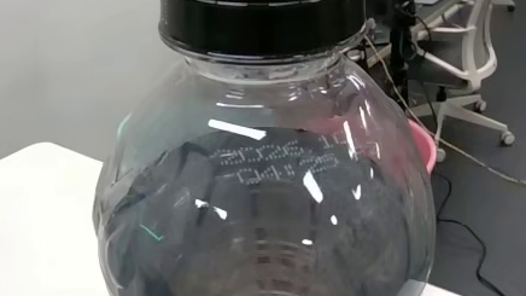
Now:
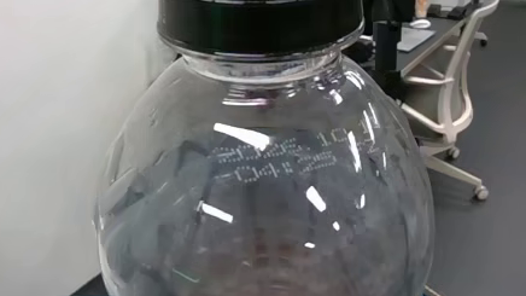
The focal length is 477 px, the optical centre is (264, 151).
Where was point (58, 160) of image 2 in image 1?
[121, 108]
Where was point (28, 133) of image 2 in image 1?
[97, 83]
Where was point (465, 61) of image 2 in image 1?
[487, 13]
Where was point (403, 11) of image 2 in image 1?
out of view
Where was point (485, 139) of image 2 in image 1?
[511, 93]
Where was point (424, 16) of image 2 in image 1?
out of view
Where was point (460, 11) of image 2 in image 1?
out of view
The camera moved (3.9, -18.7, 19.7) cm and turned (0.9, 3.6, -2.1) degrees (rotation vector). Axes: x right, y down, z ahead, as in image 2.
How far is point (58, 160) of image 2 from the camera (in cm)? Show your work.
In image 1: (121, 108)
Lens distortion: small
Without the rotation = (121, 108) rotated by (-0.9, -3.6, 2.1) degrees = (89, 109)
Shift in y = 109 - 160 = -51 px
Pixels from centre = 109 - 151 = -42 px
Depth = (focal length * move down - pixels from centre * move ahead) / shift = (477 * (-18.7) - (-42) * 19.7) / (-51) = (-8919.9 - (-827.4)) / (-51) = -8092.5 / (-51) = 158.7 cm
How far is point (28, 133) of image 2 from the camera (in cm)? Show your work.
In image 1: (97, 83)
Lens distortion: small
Without the rotation = (97, 83) rotated by (-0.9, -3.6, 2.1) degrees = (66, 82)
Shift in y = 82 - 133 = -51 px
Pixels from centre = 82 - 151 = -69 px
Depth = (focal length * move down - pixels from centre * move ahead) / shift = (477 * (-18.7) - (-69) * 19.7) / (-51) = (-8919.9 - (-1359.3)) / (-51) = -7560.6 / (-51) = 148.2 cm
